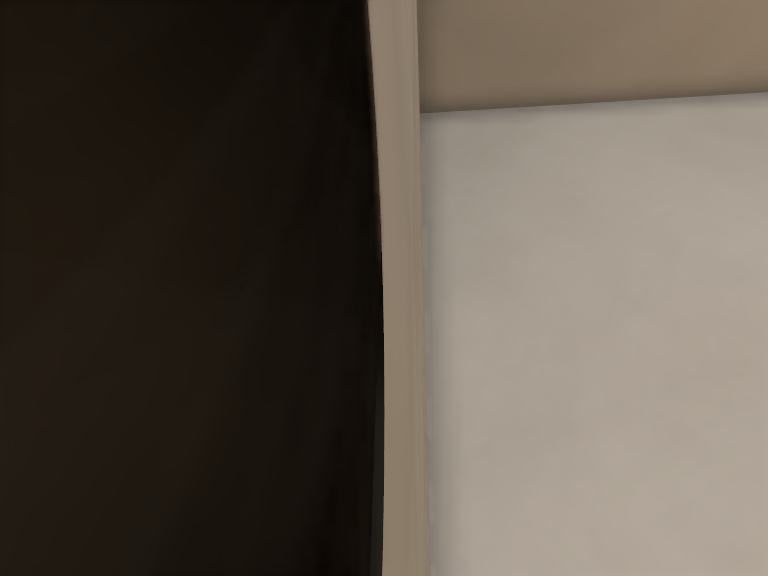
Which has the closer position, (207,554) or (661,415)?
(207,554)

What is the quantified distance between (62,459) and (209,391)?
0.052 m

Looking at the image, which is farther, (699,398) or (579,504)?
(699,398)

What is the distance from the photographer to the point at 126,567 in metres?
0.091

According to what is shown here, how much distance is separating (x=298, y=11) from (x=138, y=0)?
0.508ft

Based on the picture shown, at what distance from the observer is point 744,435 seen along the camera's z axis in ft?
1.558

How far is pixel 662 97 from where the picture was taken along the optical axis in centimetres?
73.6

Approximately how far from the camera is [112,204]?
0.089 metres

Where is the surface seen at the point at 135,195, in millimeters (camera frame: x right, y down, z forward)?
(-54, -20, 97)

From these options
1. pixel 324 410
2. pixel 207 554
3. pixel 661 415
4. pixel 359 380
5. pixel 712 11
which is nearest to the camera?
pixel 207 554

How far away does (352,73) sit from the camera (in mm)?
412

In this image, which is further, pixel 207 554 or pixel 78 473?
pixel 207 554

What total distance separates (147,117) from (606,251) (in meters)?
0.614

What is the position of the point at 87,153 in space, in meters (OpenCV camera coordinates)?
(-0.055, -0.025, 0.083)

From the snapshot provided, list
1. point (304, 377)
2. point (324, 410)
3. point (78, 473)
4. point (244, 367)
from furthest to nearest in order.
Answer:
point (324, 410), point (304, 377), point (244, 367), point (78, 473)

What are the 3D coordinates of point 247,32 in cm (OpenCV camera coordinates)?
(-5.0, -9.3, 16.2)

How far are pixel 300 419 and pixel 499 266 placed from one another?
0.447m

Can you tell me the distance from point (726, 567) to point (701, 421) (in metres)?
0.137

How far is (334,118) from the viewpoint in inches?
12.64

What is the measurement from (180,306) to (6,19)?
0.065 metres

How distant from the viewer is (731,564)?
0.421 m

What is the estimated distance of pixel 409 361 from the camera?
48 millimetres

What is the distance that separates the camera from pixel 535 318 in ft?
1.850
